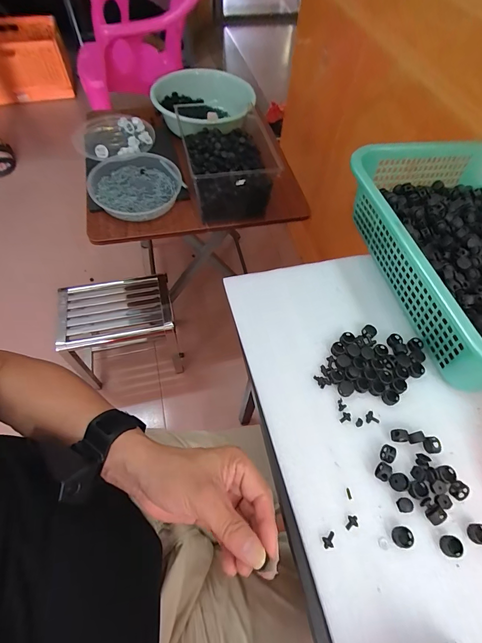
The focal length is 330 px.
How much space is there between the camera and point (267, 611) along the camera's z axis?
403 mm

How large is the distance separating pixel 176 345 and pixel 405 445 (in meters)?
1.001

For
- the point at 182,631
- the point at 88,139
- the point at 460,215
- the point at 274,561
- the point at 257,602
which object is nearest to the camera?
the point at 274,561

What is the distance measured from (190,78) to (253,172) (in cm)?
55.2

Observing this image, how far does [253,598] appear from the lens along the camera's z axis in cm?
41.0

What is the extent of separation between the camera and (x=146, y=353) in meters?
1.251

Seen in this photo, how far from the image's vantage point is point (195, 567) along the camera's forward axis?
397mm

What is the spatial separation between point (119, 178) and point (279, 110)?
48.60 inches

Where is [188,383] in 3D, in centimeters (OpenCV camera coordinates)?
(-19.0, 22.5, 119.1)

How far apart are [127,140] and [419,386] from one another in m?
1.033

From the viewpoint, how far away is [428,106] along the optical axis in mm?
1300

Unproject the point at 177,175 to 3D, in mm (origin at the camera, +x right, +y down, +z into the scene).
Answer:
(-176, -405, 917)

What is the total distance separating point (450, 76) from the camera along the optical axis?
125.2 centimetres

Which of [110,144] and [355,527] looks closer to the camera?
[355,527]

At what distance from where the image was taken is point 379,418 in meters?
0.373

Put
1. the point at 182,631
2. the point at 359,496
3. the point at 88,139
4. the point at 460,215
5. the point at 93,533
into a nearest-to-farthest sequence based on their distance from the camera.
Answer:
the point at 93,533
the point at 359,496
the point at 182,631
the point at 460,215
the point at 88,139

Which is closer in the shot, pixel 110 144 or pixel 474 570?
pixel 474 570

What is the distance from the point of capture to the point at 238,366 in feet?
3.977

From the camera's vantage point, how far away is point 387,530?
316 millimetres

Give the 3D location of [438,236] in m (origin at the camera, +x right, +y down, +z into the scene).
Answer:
(0.280, -0.120, 0.468)

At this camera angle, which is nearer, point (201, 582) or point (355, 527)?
point (355, 527)

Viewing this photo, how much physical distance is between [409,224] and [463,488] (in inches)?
13.24

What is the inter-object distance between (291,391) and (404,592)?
20.2 cm
